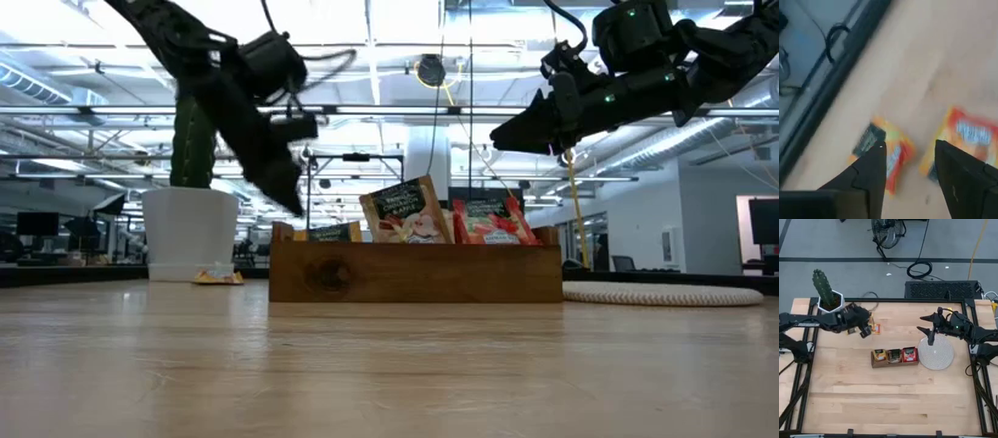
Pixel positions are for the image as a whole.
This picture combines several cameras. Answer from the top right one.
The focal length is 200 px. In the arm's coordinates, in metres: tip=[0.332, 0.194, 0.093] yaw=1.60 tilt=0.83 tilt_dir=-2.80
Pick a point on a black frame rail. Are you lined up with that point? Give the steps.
Black frame rail: pixel (826, 97)
Where the gripper would land if it went straight down: (931, 169)
Error right in the image ≈ -0.130 m
Error up in the image ≈ 0.098 m
Image right, in the arm's axes = (cos(yaw), sin(yaw)) = (cos(1.60), sin(1.60)) = (-0.029, 1.000)
Image up, in the arm's axes = (-sin(yaw), cos(yaw)) = (-1.000, -0.029)
Move = error right · image right + error up · image up = -0.130 · (-0.029, 1.000) + 0.098 · (-1.000, -0.029) = (-0.094, -0.133) m
Target = tip + move = (0.332, 0.194) + (-0.094, -0.133) = (0.238, 0.061) m
Distance to move = √((-0.094)² + (-0.133)²) = 0.163 m
Lined up (within 0.02 m)? 0.163 ≥ 0.02, so no
